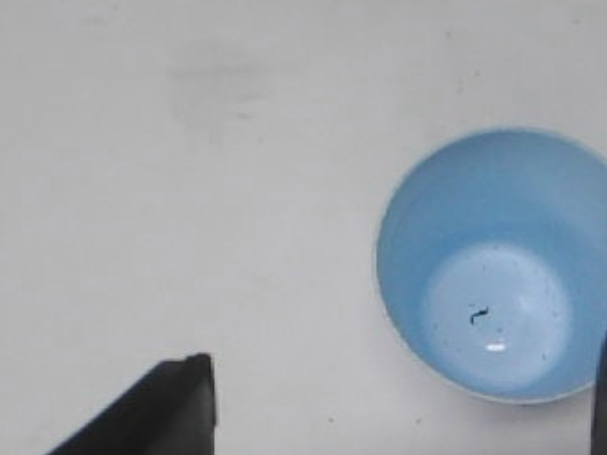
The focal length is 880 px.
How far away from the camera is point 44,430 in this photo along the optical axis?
315mm

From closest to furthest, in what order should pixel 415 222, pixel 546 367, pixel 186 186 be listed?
pixel 415 222 < pixel 546 367 < pixel 186 186

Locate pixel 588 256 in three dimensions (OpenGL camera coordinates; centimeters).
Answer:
(8.9, -0.9, -26.9)

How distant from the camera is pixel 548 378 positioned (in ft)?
0.94

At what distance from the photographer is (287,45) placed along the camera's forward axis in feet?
1.15

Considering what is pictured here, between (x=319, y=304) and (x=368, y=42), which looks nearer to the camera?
(x=319, y=304)

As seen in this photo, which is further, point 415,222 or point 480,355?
point 480,355

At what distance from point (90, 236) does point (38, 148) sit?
0.140 ft

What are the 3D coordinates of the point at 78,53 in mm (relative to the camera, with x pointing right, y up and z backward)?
(-88, 69, -360)

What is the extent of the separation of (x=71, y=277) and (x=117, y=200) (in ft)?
0.11

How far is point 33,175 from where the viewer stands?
13.61 inches

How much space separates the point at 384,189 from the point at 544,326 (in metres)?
0.08

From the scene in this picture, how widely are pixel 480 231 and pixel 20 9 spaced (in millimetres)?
208

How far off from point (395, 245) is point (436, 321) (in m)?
0.06

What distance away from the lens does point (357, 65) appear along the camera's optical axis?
34.3 cm

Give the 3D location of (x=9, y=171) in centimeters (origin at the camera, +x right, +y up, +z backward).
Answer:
(-10.9, 2.1, -34.7)

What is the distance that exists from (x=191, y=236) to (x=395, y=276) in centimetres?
9.6

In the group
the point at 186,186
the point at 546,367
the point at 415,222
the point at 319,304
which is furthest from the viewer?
the point at 186,186

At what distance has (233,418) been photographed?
0.31 m

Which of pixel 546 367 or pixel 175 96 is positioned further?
pixel 175 96

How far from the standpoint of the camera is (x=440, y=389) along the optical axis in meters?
0.30

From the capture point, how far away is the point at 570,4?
13.35 inches

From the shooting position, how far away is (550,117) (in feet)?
1.07
